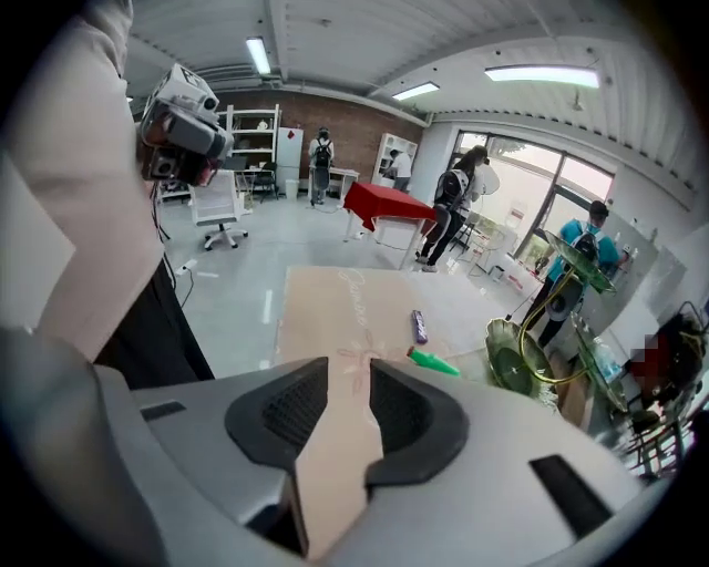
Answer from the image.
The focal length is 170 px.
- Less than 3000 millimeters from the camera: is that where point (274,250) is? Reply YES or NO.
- YES
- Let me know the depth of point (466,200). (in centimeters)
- about 152.1 centimeters
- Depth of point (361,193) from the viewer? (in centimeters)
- about 153.3 centimeters
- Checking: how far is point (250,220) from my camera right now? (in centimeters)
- about 227.9 centimeters
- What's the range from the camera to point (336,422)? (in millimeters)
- about 177 millimeters
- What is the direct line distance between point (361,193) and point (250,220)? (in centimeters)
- about 180.4 centimeters
